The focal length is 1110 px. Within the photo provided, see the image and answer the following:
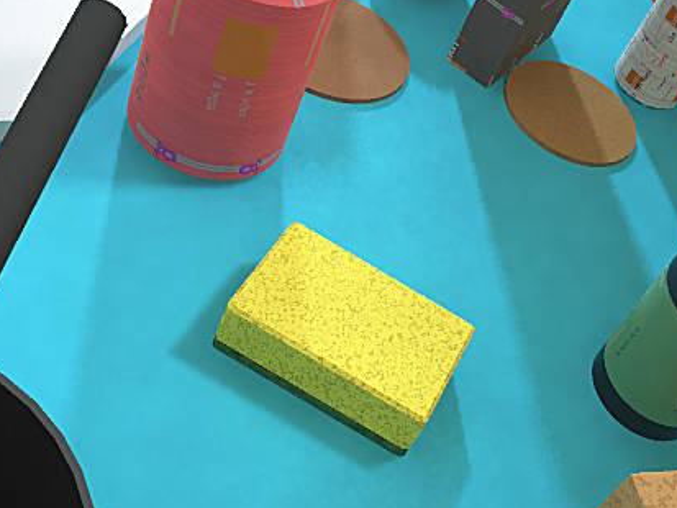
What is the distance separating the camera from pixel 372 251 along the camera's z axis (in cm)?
61.0

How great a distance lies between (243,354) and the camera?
0.532m

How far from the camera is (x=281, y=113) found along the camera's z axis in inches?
22.81

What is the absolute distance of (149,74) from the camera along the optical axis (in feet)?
1.873

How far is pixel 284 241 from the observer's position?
549 millimetres

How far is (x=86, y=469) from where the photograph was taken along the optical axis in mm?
483

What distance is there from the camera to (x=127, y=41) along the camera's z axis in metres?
0.647

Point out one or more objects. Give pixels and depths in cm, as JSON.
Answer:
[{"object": "jar", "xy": [236, 20], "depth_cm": 52.0}, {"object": "coaster", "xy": [569, 113], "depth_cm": 73.8}]

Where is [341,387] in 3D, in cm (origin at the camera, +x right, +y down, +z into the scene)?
(0.2, 6.1, 51.6)

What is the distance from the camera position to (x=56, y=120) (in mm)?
448
